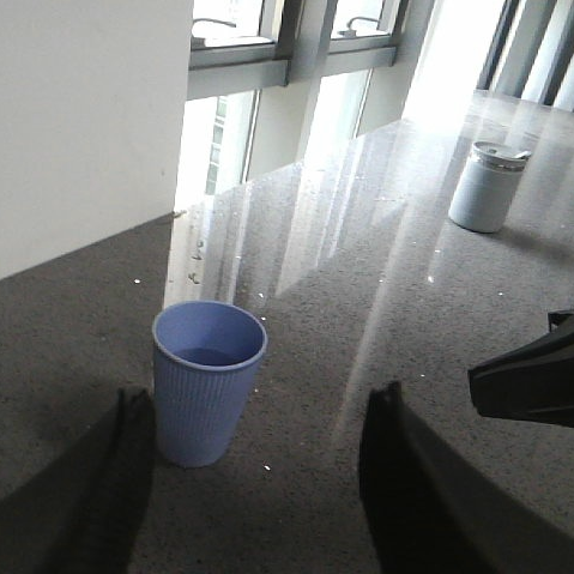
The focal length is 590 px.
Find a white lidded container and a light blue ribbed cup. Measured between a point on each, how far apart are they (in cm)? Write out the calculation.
White lidded container: pixel (484, 183), depth ≈ 93.2 cm
Light blue ribbed cup: pixel (204, 384), depth ≈ 39.2 cm
Difference in the image plane ≈ 43.8 cm
Depth difference = 93.2 − 39.2 = 54.0 cm
Total distance = √(difference in the image plane² + depth difference²) = √(43.8² + 54.0²) = 69.5 cm
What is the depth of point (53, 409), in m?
0.48
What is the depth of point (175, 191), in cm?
81.3
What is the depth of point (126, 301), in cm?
62.6
